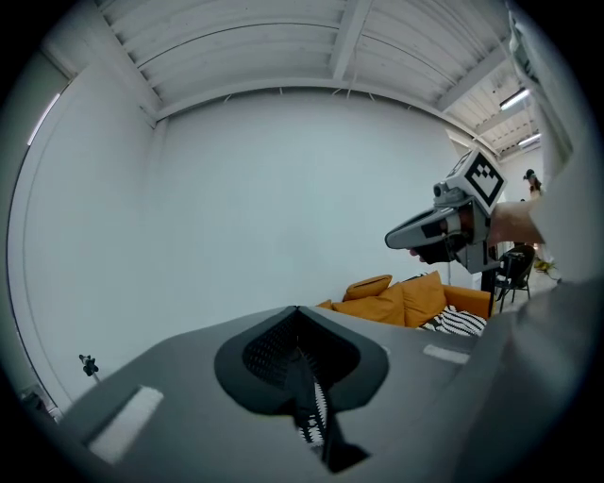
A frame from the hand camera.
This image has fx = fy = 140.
The point at (201, 153) appears at a camera distance of one hundred three centimetres.
In camera coordinates, the point at (280, 130) has a depth of one hundred eleven centimetres.
The scene depth at the point at (289, 124) is one hundred twelve centimetres.
